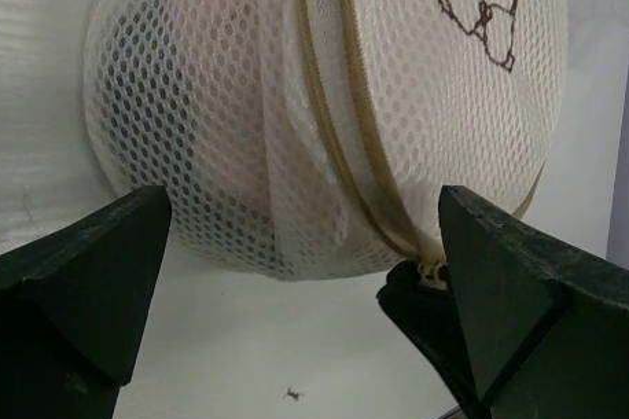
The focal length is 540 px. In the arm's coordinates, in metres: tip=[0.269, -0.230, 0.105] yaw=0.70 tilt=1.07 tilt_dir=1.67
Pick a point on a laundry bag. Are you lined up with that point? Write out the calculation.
Laundry bag: at (330, 47)
Spot straight below the gripper: (274, 191)
Offset right in the picture: about 0.001 m
Offset up in the picture: about 0.041 m
Picture right, in the arm's axes = (cos(yaw), sin(yaw)) = (cos(0.70), sin(0.70)) = (0.765, 0.644)
Picture up, in the arm's axes = (-sin(yaw), cos(yaw)) = (-0.644, 0.765)
Move = offset right * picture right + offset up * picture up = 0.001 * (0.765, 0.644) + 0.041 * (-0.644, 0.765) = (-0.026, 0.032) m
Target = tip + move = (0.269, -0.230) + (-0.026, 0.032) = (0.243, -0.198) m
Distance to move = sqrt((-0.026)^2 + 0.032^2) = 0.041 m
Lined up (within 0.02 m)? 0.041 >= 0.02, so no
